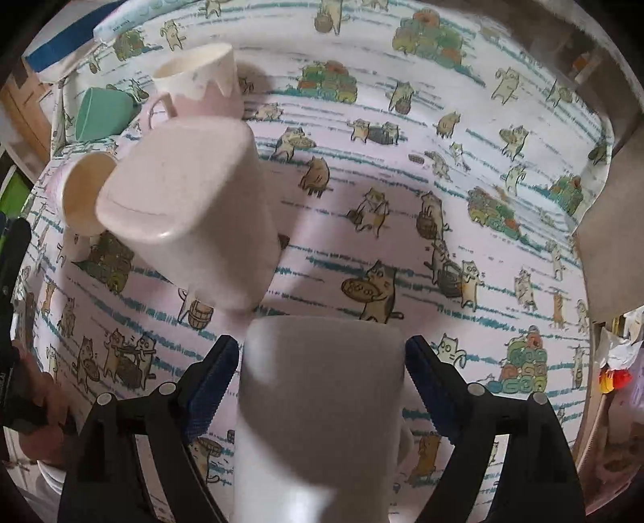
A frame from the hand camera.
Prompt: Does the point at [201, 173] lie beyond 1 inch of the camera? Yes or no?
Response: Yes.

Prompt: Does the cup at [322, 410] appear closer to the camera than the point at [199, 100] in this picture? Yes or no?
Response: Yes.

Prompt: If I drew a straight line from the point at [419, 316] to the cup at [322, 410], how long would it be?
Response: Approx. 4.3 inches.

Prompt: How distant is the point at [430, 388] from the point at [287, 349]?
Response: Approx. 2.3 inches.

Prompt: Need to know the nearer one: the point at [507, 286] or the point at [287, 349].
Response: The point at [287, 349].

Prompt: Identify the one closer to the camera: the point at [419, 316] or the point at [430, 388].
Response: The point at [430, 388].

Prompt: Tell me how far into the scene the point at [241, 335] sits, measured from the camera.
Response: Approx. 6.1 inches.

